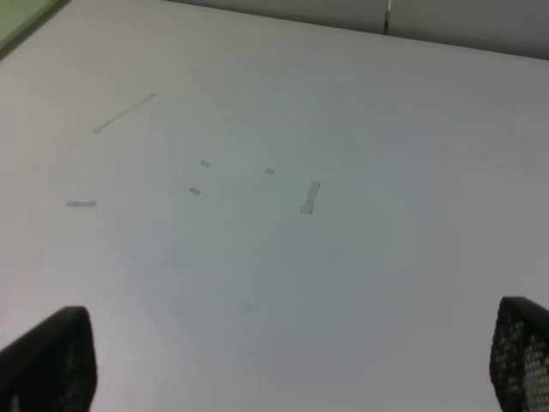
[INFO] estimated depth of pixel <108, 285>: 17 inches
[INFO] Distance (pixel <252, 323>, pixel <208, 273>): 2 inches
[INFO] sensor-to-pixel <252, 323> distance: 16 inches
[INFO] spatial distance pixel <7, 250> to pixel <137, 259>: 4 inches
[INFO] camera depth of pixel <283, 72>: 24 inches
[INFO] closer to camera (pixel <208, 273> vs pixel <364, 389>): Pixel <364, 389>
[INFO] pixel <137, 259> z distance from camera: 17 inches
